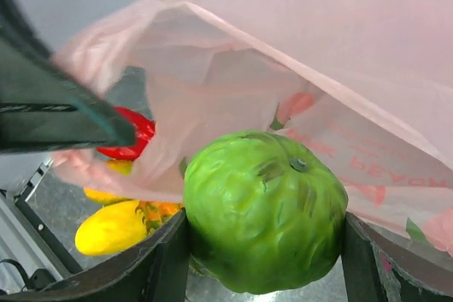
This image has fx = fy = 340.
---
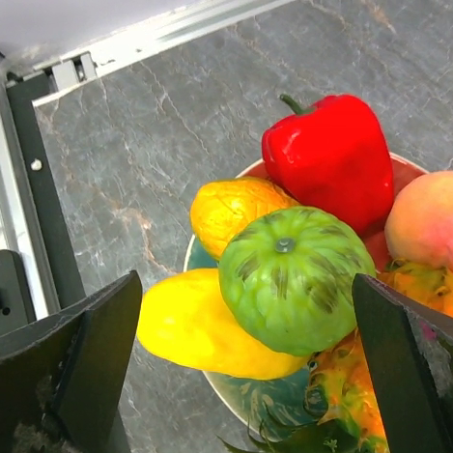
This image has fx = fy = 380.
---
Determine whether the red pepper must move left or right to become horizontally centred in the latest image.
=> left
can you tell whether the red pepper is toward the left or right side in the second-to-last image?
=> left
